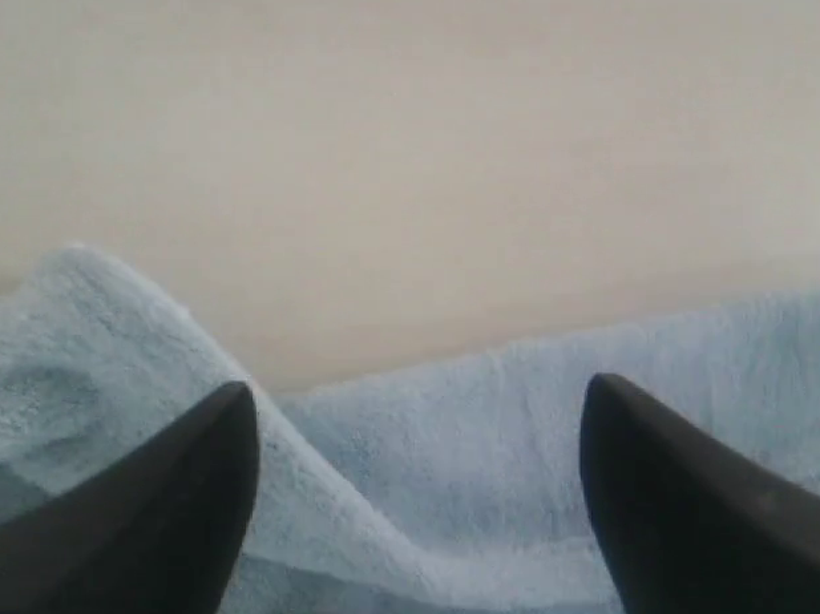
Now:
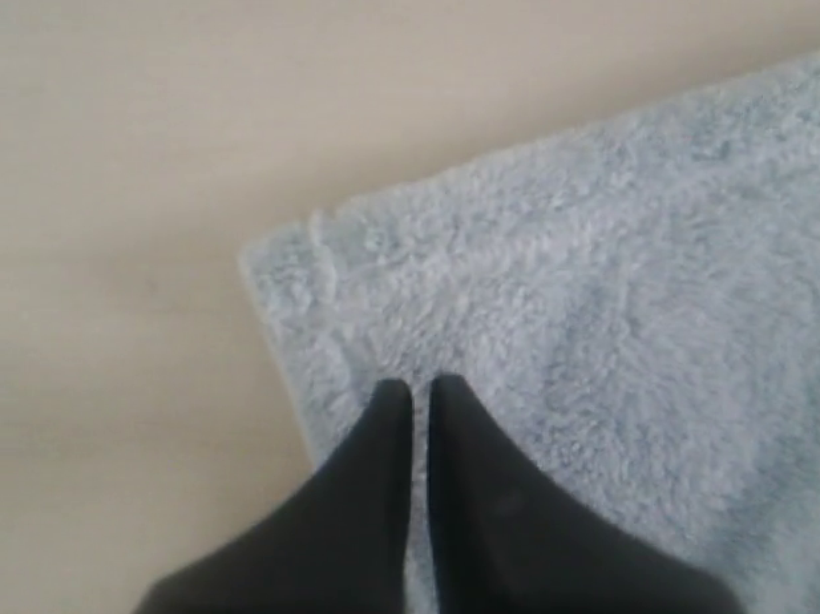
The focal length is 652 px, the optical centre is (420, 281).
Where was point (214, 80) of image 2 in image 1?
out of view
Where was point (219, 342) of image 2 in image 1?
out of view
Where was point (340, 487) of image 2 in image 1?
on the gripper
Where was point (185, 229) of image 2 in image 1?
out of view
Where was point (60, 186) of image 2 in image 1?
out of view
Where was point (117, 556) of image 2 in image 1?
out of view
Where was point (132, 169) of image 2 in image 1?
out of view
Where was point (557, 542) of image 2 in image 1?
on the gripper
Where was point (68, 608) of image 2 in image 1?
out of view
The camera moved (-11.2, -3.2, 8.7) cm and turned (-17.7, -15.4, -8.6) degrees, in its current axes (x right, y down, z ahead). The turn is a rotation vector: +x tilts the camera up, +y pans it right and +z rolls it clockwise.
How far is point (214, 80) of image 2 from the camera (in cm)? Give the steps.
Same point in image 1: out of view, so can't triangulate
Depth by eye ≈ 14.7 cm
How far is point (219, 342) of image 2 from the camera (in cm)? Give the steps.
Same point in image 1: out of view, so can't triangulate
Depth by eye ≈ 14.7 cm
